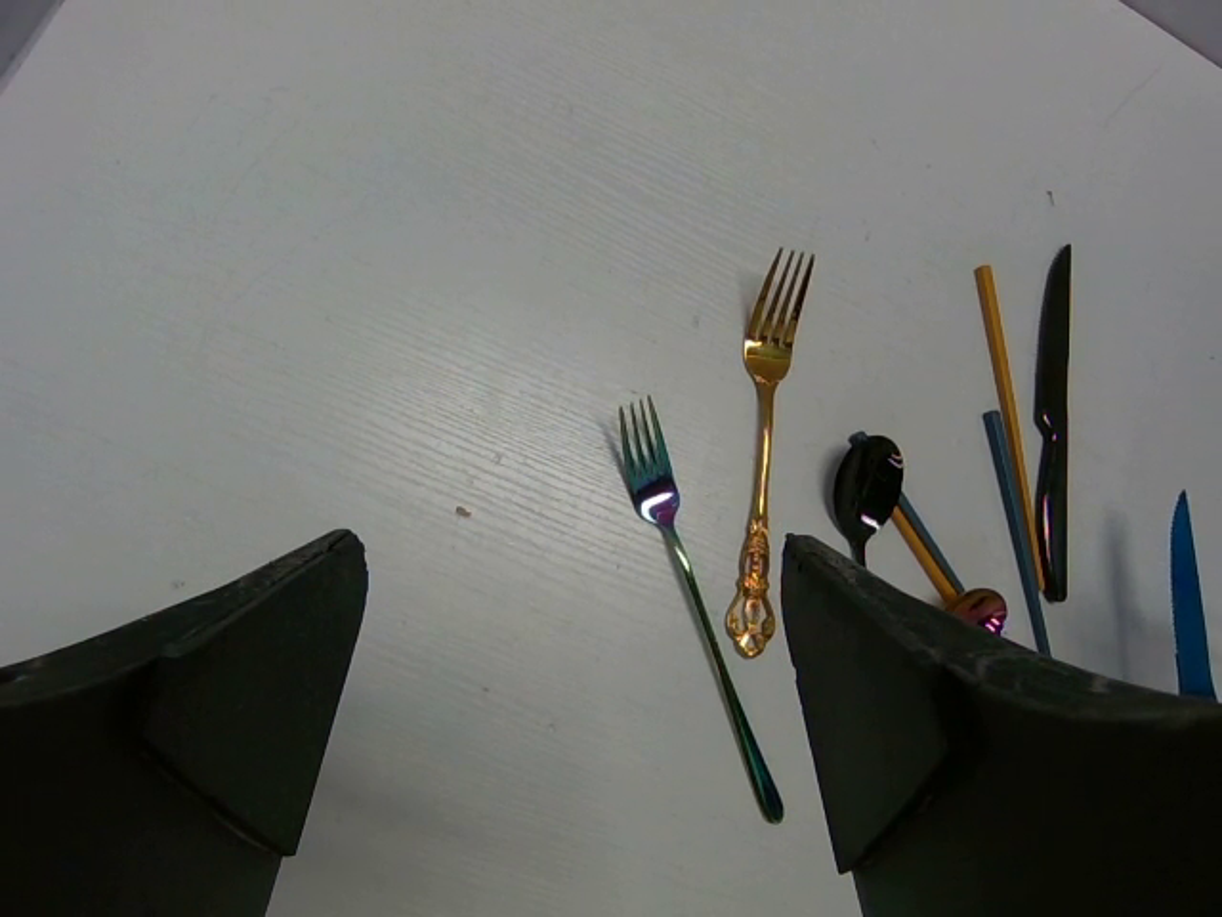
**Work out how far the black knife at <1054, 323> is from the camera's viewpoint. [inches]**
It's 17 inches away.

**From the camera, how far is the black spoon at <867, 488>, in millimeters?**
Depth: 374 millimeters.

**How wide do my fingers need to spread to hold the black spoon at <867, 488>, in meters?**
Close to 0.03 meters.

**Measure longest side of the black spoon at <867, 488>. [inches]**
2 inches.

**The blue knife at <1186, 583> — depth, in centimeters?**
It's roughly 43 centimeters from the lens.

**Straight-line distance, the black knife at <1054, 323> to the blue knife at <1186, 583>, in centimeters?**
I get 17 centimeters.

